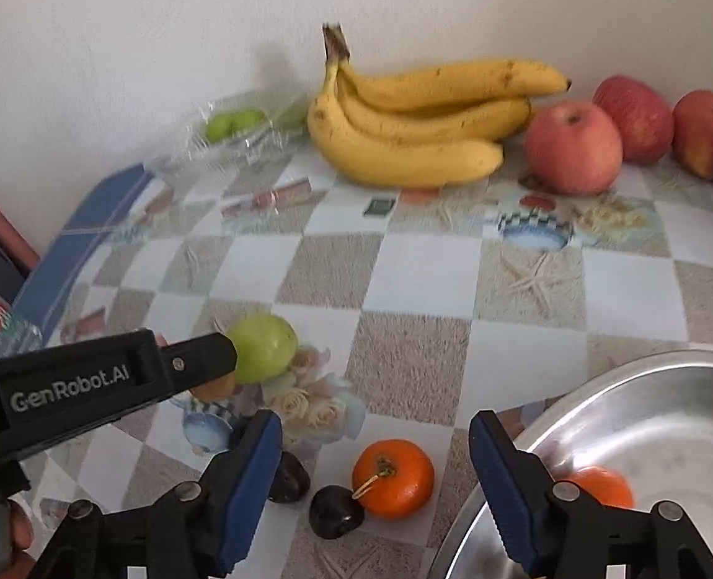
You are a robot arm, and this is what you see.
By my estimate, the orange at column 394, row 478 is 5.6 inches from the camera.
The surface at column 269, row 69 and the orange at column 394, row 478 sit about 17.3 inches from each other.
In camera coordinates, the surface at column 152, row 161 has a depth of 15.4 inches.
The z-distance from the camera to the surface at column 330, row 79 is 11.9 inches.
As the crow flies, the surface at column 330, row 79 to the surface at column 476, row 170 is 6.2 inches.
Depth-wise, the surface at column 425, row 83 exceeds the surface at column 367, row 373 by 2.7 inches.
